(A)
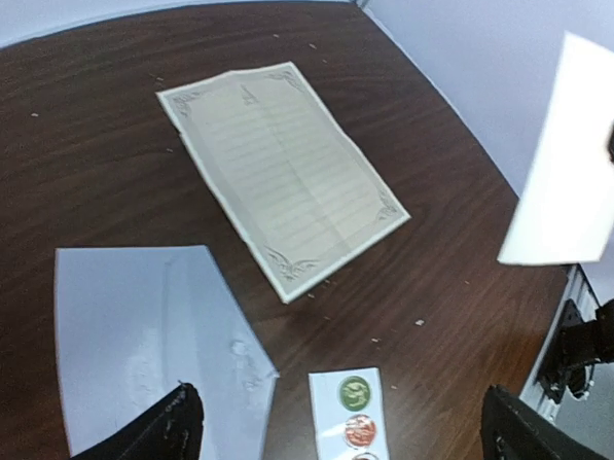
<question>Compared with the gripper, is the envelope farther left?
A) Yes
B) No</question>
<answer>A) Yes</answer>
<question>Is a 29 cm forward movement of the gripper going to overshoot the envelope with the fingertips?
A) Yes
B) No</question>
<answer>A) Yes</answer>
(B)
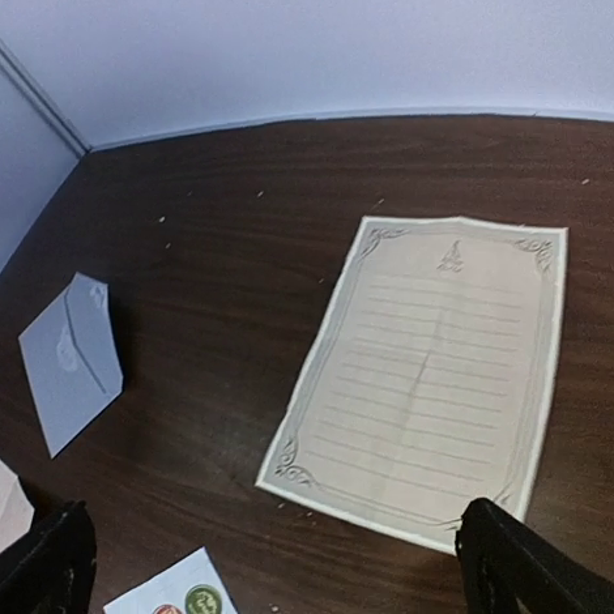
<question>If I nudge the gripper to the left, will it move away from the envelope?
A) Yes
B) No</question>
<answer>B) No</answer>
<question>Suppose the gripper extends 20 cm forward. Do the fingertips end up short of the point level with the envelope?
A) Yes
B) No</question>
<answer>A) Yes</answer>
